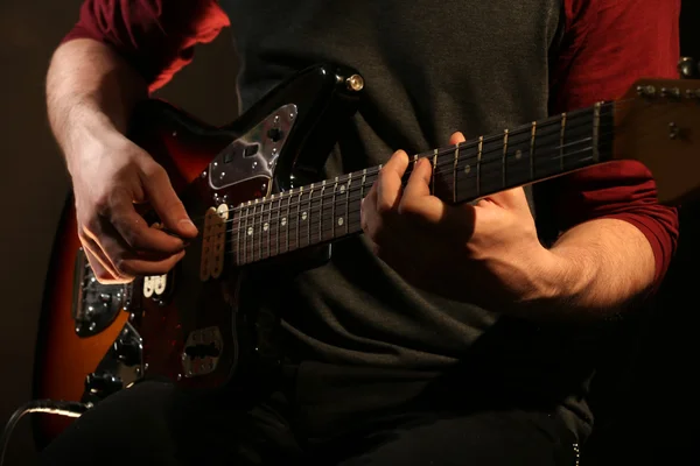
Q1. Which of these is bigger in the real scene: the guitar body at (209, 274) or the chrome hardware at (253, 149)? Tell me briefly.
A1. I think the guitar body.

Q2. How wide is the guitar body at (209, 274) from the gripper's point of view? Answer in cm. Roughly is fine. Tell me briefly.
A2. The guitar body at (209, 274): about 26 cm.

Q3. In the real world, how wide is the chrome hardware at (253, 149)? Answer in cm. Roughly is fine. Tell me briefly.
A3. 5 cm or so.

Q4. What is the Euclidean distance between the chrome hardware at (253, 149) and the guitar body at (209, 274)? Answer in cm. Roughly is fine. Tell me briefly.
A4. roughly 15 cm

